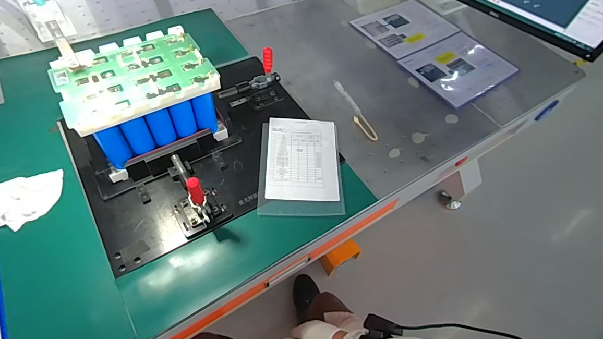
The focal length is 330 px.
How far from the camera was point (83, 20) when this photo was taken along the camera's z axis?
0.918 meters

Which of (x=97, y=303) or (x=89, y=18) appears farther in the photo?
(x=89, y=18)

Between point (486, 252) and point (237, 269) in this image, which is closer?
point (237, 269)

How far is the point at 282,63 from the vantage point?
0.876m

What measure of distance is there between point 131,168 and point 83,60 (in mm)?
205

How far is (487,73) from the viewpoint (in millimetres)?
937

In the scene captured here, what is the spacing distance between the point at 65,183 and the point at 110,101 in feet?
0.687

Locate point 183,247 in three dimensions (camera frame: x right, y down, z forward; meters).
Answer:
(-0.204, 0.135, 0.574)

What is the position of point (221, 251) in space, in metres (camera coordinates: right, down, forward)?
(-0.141, 0.145, 0.587)

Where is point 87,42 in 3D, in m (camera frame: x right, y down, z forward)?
(-0.560, -0.332, 0.866)

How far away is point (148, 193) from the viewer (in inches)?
24.42

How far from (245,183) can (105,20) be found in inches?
26.59

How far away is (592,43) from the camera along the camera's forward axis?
2.293 ft

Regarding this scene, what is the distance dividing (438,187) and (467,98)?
806mm

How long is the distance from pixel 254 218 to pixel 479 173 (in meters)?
1.216

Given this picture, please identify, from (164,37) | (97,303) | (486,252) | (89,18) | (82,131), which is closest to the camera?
(82,131)

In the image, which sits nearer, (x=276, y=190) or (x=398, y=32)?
(x=276, y=190)

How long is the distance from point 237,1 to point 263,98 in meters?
0.451

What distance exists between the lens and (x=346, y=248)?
1.297 m

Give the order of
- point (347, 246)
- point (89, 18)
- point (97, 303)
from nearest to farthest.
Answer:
point (97, 303), point (89, 18), point (347, 246)

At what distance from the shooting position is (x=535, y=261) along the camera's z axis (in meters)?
1.774

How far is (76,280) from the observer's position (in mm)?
577

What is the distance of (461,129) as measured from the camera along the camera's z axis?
0.799 meters
